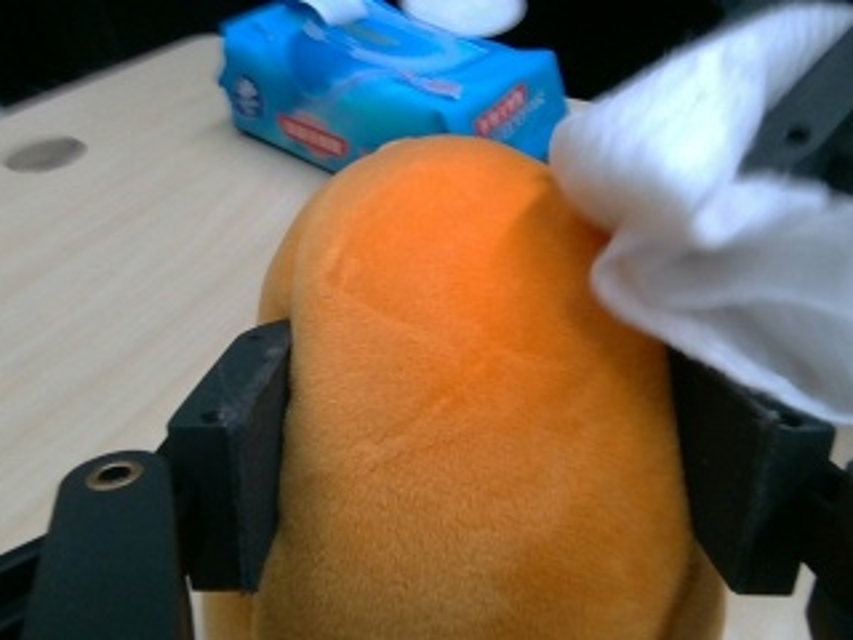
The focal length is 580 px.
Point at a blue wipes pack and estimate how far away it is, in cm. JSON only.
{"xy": [337, 86], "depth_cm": 32.0}
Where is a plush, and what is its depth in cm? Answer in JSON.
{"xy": [486, 510], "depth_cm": 7.6}
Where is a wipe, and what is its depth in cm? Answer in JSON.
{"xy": [782, 281], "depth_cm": 6.6}
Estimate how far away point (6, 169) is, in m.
0.374
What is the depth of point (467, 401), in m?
0.081
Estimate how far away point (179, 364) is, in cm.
24.6
